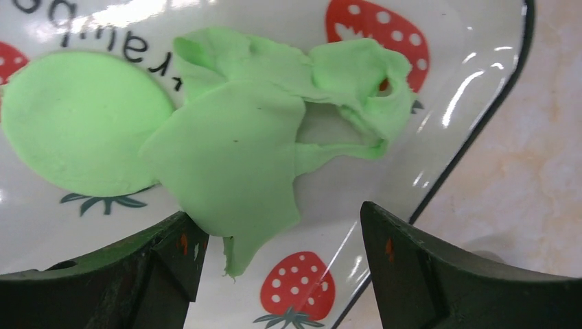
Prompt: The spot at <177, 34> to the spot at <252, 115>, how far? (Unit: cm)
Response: 4.6 centimetres

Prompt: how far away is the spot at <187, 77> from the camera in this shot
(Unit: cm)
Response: Looks like 11.4 centimetres.

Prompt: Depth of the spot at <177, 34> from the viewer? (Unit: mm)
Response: The depth is 120 millimetres.

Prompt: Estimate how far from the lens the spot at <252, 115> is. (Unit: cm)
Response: Maybe 11.6 centimetres.

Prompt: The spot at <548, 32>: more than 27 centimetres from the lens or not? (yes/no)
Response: No.

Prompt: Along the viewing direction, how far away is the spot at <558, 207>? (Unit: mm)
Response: Estimated at 204 millimetres.

